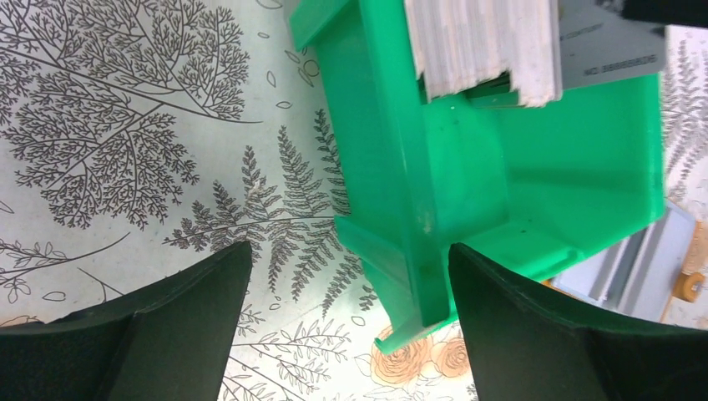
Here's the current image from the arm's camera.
Input: Is the part of the green bin at (527, 183) lost if only the left half of the frame is kept?
Output: yes
Input: To push the whitish-grey credit card at (613, 48) off the farther of the photo's left and right edges, which side of it do I poke, right or left?
Output: right
Input: Pushed sideways the short way to the frame's border, which border does the green bin at (527, 183) hit, left or right?
Output: right
